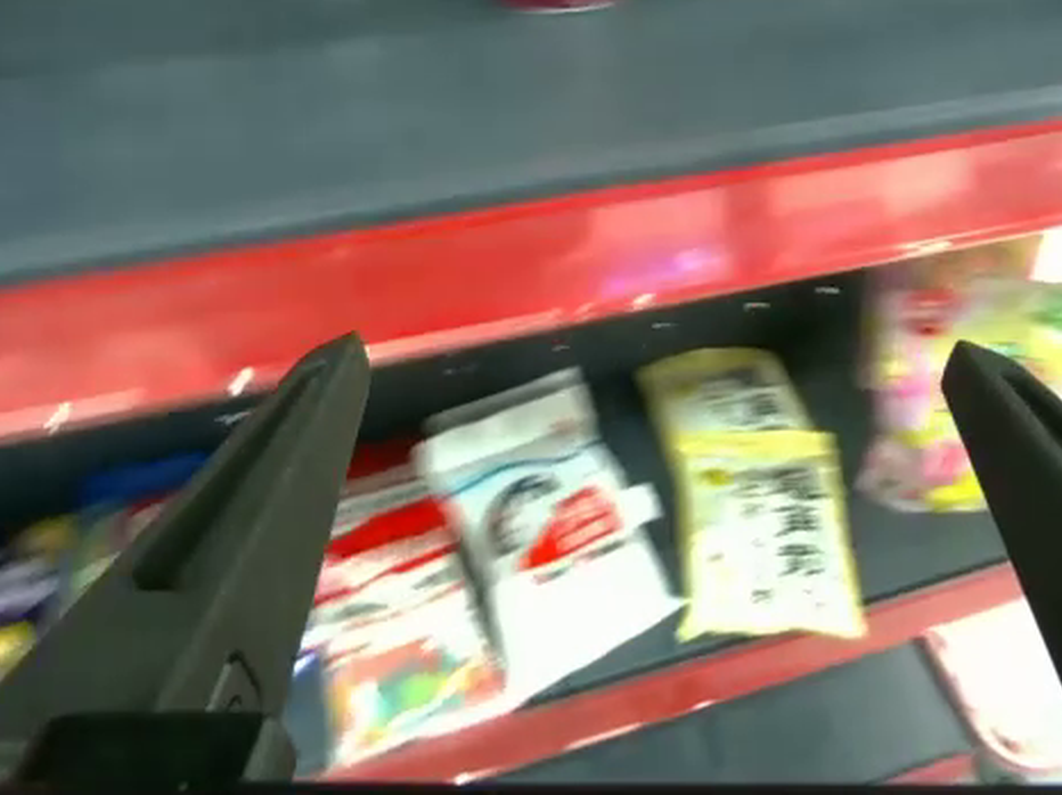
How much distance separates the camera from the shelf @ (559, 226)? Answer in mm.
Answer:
~227mm.
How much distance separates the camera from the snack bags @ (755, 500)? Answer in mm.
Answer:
~613mm.
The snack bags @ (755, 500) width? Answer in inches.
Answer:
~5.2in.
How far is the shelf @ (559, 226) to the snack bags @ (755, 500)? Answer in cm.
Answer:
~43.0cm.
